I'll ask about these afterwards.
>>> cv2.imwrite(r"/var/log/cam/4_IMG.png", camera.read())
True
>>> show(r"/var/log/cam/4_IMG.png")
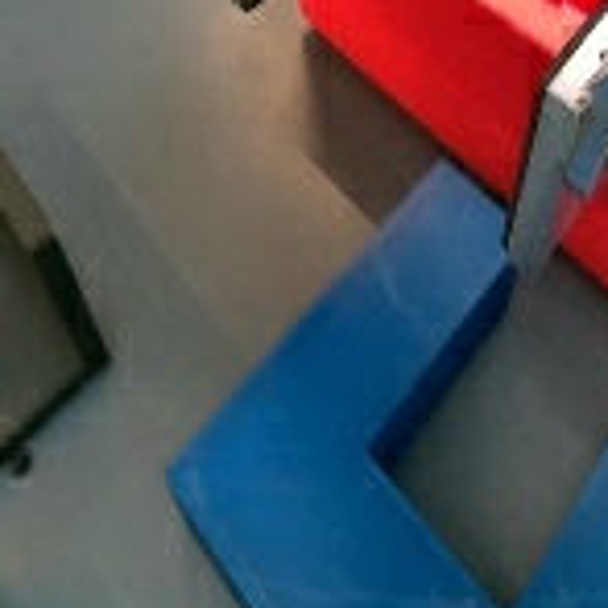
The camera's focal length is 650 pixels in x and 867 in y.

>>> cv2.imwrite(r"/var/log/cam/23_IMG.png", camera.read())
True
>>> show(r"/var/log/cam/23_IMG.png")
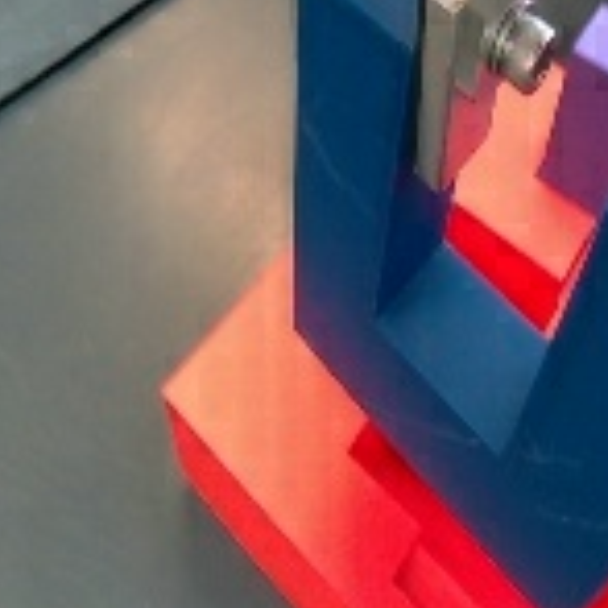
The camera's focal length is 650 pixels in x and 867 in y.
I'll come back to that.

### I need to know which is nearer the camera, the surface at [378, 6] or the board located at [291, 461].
The surface at [378, 6].

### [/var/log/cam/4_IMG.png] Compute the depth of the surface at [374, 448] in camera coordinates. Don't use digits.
Sixteen centimetres.

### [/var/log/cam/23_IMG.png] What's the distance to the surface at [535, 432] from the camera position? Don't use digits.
Thirteen centimetres.

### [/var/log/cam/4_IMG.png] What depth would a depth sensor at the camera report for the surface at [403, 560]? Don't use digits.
Fourteen centimetres.

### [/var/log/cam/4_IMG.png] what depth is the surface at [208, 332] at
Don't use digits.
Twenty centimetres.

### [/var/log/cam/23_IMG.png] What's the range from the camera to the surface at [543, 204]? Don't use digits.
Twenty-eight centimetres.

